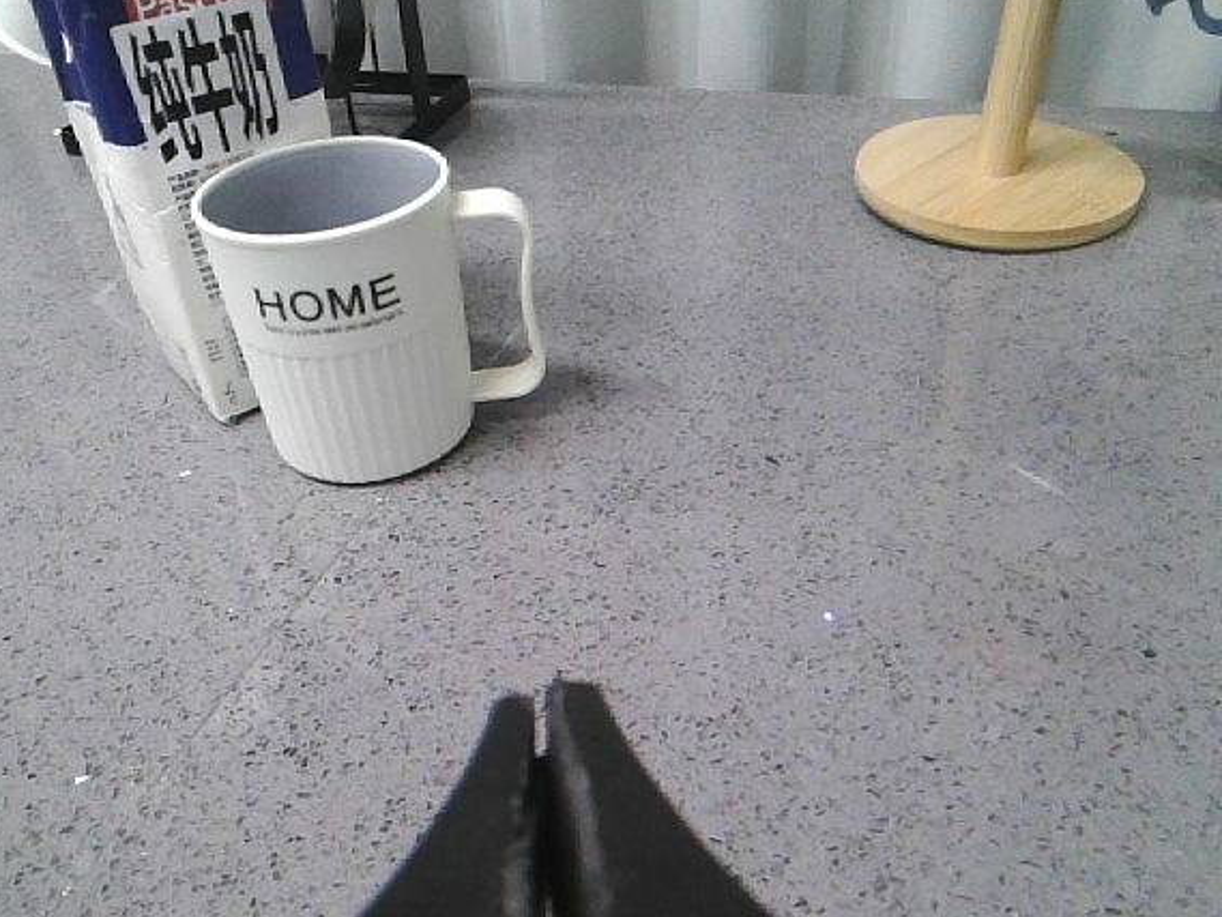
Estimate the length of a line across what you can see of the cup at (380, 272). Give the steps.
Physical size ≈ 11.1 cm
Edges: (333, 139), (443, 451)
Size in the image = √((443 - 333)² + (451 - 139)²) = 331 px
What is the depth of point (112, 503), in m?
0.37
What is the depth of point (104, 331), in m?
0.47
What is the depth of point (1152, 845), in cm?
23.4
